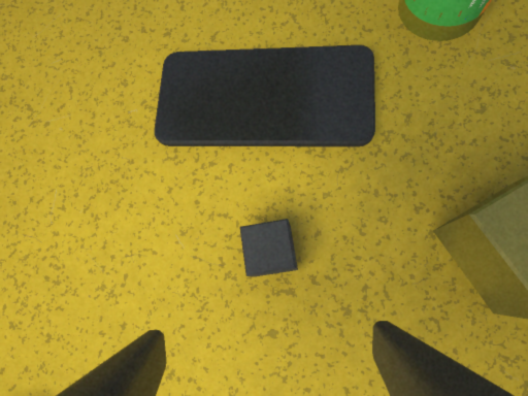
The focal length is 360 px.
How far must I push the gripper forward so the fingertips line up with the phone? Give it in millimetres.
=> 142 mm ahead.
How far must I push the gripper forward so the fingertips line up with the block seen at (268, 248)? Give it in millimetres.
=> 80 mm ahead.
How far must I push the gripper forward so the fingertips line up with the spot at pixel (481, 139)? Give it in millimetres.
=> 117 mm ahead.
How far must I push the gripper forward so the fingertips line up with the spot at pixel (314, 355)? Give it in millimetres.
=> 79 mm ahead.
How far must I push the gripper forward so the fingertips line up with the spot at pixel (18, 216)? Give it in millimetres.
=> 143 mm ahead.
Estimate how far the spot at pixel (314, 355) sits to the left or right of the gripper tips. Give it in millimetres.
=> Probably 29 mm to the right.
Which way is the spot at pixel (481, 139), left or right of the gripper jaws?
=> My answer: right.
